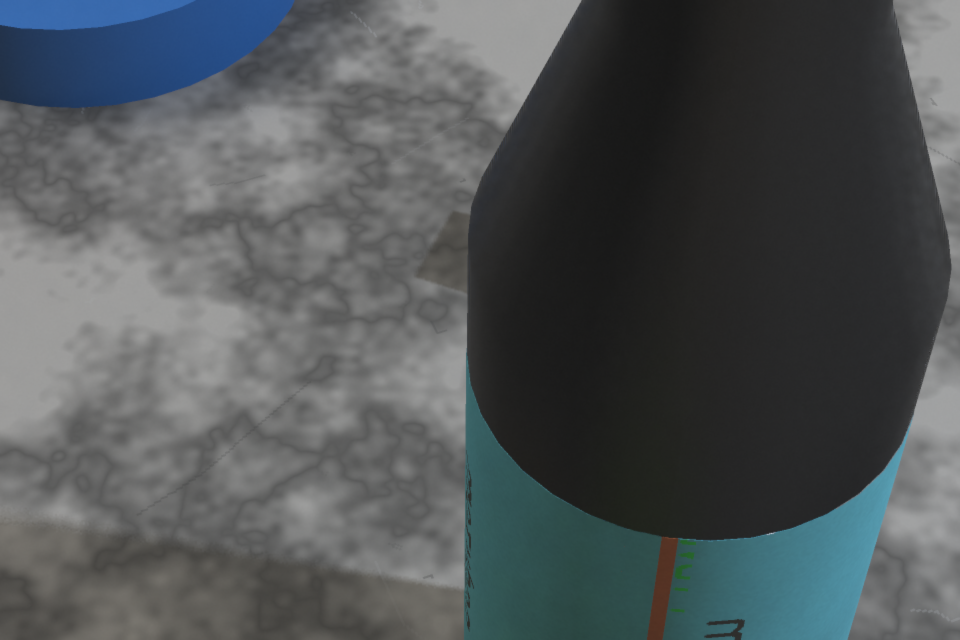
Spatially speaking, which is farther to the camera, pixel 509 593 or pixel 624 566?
pixel 509 593

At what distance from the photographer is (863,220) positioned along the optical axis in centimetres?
21.4

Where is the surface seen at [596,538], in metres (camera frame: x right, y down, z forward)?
(0.015, 0.028, 0.245)

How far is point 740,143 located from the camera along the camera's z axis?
20.5cm

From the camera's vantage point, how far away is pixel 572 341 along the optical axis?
22.3cm

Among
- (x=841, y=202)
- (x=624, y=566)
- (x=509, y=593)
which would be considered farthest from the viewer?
(x=509, y=593)

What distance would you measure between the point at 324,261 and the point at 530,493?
184 millimetres

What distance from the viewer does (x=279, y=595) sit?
0.369 m

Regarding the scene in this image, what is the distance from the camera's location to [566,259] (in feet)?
0.723

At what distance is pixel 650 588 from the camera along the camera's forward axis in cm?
24.9

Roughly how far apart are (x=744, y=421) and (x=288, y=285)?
21.1 cm

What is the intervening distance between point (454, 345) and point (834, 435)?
0.187m

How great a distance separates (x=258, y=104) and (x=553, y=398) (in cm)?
24.2

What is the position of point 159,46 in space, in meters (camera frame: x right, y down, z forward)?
(-0.074, -0.063, 0.447)

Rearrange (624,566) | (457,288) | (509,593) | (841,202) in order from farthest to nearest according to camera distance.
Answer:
(457,288)
(509,593)
(624,566)
(841,202)

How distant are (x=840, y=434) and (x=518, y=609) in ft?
0.203

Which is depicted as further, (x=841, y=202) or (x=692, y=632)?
(x=692, y=632)

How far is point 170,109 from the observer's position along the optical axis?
0.455 metres

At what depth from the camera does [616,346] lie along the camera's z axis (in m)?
0.220

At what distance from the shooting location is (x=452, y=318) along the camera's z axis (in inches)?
16.30

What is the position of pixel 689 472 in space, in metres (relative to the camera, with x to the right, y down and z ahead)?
(0.025, 0.018, 0.229)

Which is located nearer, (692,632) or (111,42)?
(692,632)

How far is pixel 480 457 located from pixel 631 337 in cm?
4.6
